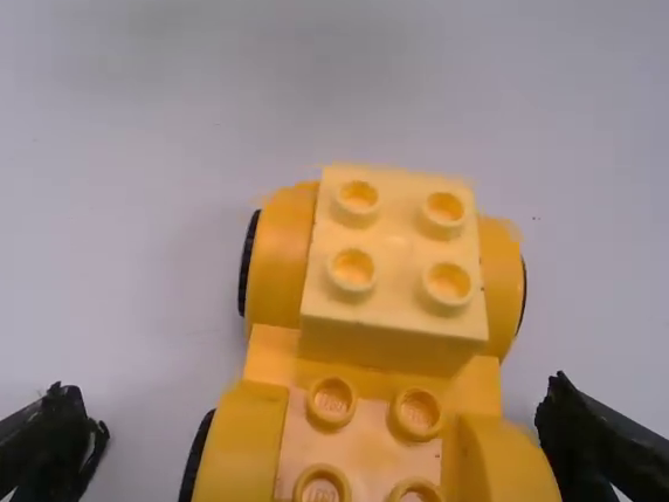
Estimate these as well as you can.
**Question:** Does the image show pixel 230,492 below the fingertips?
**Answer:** yes

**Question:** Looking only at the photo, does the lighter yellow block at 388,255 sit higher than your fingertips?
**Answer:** yes

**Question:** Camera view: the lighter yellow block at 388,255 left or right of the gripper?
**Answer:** right

